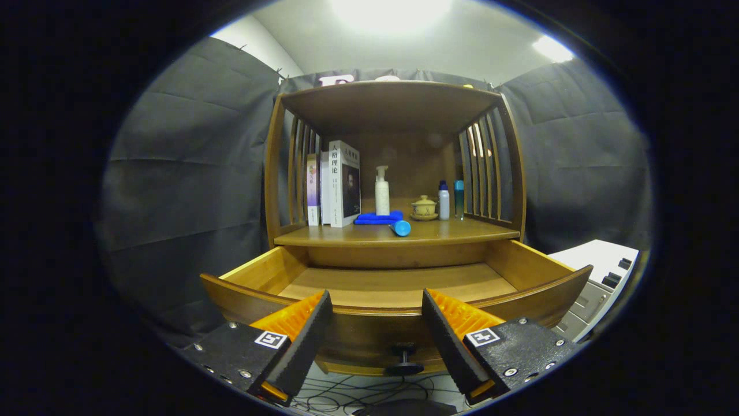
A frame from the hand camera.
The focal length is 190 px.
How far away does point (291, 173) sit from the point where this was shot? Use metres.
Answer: About 0.438m.
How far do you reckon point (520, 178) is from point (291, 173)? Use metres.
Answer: About 0.538m.
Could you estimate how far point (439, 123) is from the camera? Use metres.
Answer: About 0.541m.
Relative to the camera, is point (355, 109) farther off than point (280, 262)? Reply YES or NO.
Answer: YES.
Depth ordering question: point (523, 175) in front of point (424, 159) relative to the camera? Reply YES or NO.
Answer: YES.
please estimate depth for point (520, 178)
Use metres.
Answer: About 0.306m.
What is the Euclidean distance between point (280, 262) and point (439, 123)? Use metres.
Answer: About 0.651m.
